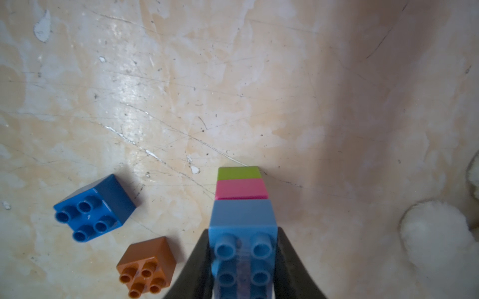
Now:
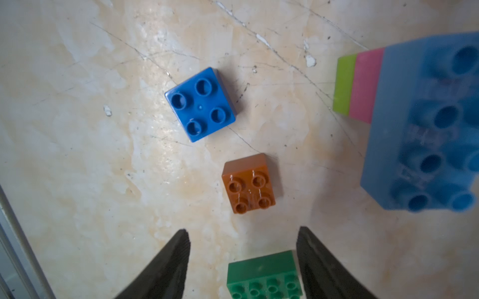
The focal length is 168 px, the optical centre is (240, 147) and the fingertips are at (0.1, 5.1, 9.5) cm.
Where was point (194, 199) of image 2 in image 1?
[103, 275]
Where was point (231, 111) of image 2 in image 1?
[116, 217]
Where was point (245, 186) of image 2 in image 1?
[135, 277]
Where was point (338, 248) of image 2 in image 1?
out of view
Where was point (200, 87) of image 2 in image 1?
[82, 206]
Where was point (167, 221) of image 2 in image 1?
[77, 296]
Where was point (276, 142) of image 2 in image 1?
[175, 228]
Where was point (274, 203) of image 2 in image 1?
[167, 285]
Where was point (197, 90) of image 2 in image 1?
[79, 208]
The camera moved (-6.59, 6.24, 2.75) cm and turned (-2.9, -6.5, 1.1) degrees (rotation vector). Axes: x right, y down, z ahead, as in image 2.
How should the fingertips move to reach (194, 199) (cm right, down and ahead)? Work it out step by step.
Same point in image 1: (103, 275)
Lens distortion: small
Without the rotation = (103, 275) rotated by (2.9, 6.5, -1.1) degrees = (138, 255)
Disparity in x = 138 − 194 = -56 px
Pixels from centre = 138 − 240 = -102 px
Depth = (focal length × move right − pixels from centre × move ahead) / disparity = (168 × (-6.59) − (-102) × 2.75) / (-56) = (-1107.12 − (-280.5)) / (-56) = -826.62 / (-56) = 14.8 cm
Right of the camera ≈ -4.0 cm
Down from the camera ≈ 4.3 cm
From the fingertips = (right, down, depth) − fingertips = (-4.0, 4.3, 14.8) − (0.1, 5.1, 9.5) = (-4.1, -0.8, 5.3) cm
Is that point where the fingertips would close? no
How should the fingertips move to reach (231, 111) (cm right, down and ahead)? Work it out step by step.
Same point in image 1: (116, 217)
Lens distortion: small
Without the rotation = (116, 217) rotated by (2.9, 6.5, -1.1) degrees = (146, 205)
Disparity in y = 205 − 111 = 94 px
Pixels from centre = 205 − 147 = 58 px
Depth = (focal length × move down − pixels from centre × move ahead) / disparity = (168 × 6.24 − 58 × 2.75) / 94 = (1048.32 − 159.5) / 94 = 888.82 / 94 = 9.5 cm
Right of the camera = (x − centre x) × depth / focal length = (231 − 240) × 9.5 / 168 = -0.5 cm
Down from the camera = (y − centre y) × depth / focal length = (111 − 147) × 9.5 / 168 = -2.0 cm
From the fingertips = (right, down, depth) − fingertips = (-0.5, -2.0, 9.5) − (0.1, 5.1, 9.5) = (-0.6, -7.1, 0.0) cm
Is that point where the fingertips would close? no
